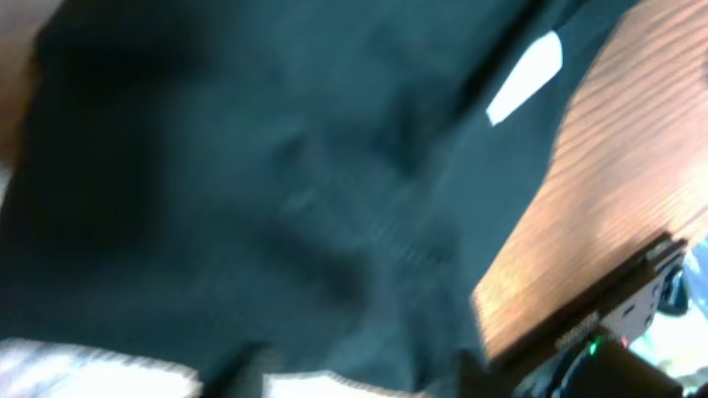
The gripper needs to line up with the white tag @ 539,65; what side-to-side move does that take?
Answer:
Right 87 millimeters.
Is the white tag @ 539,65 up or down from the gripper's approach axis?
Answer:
Up.
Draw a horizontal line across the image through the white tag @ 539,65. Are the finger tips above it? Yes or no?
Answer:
No.
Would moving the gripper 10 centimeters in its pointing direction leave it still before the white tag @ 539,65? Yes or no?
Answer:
Yes.
